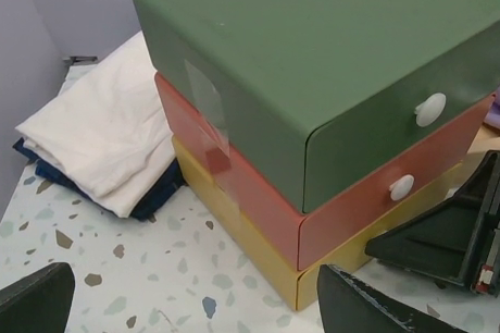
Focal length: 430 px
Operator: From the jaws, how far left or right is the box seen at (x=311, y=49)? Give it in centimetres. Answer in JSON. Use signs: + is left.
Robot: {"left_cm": -6.3}
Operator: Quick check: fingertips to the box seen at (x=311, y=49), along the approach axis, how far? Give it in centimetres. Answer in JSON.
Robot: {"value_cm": 14.8}
